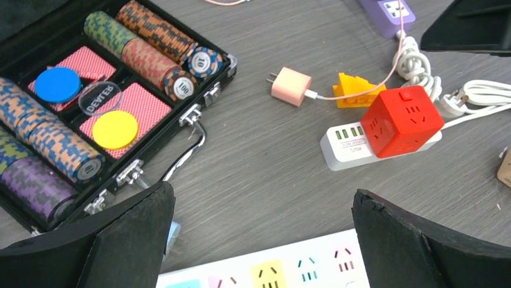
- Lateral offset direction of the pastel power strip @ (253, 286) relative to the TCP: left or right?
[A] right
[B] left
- [B]
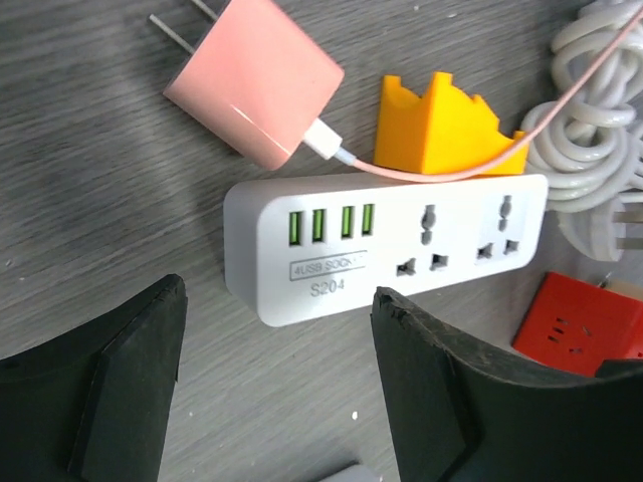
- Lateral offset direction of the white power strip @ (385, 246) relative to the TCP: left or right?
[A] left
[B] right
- [B]
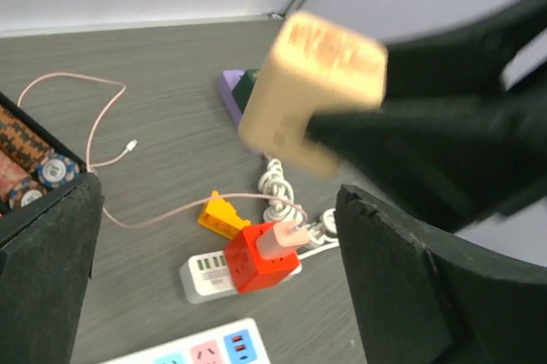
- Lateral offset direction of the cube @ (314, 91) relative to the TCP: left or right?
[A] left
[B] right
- [B]
